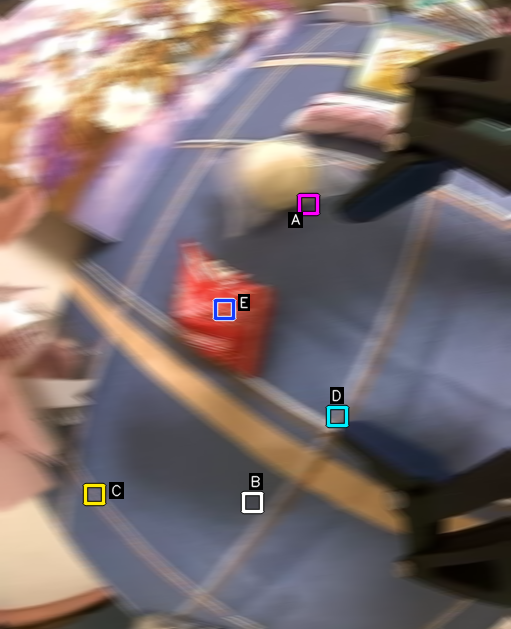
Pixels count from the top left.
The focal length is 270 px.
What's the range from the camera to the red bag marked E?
15 centimetres
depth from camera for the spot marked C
22 centimetres
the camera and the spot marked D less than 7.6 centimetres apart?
No
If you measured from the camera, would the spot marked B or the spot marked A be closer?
The spot marked B
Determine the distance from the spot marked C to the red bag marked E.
29 centimetres
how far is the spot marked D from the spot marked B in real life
9 centimetres
